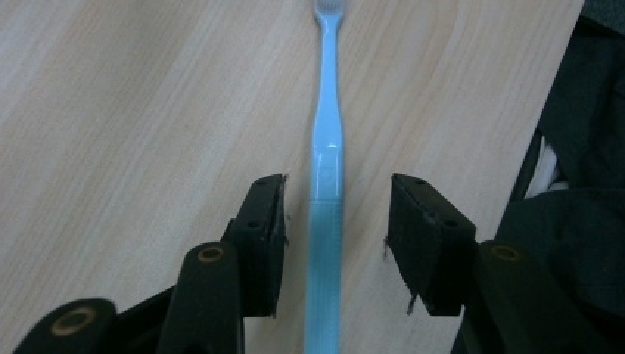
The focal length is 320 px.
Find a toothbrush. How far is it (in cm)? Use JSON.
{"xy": [325, 202], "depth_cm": 12.0}
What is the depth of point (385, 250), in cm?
12.5
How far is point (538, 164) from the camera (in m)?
0.226
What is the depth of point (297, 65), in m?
0.131
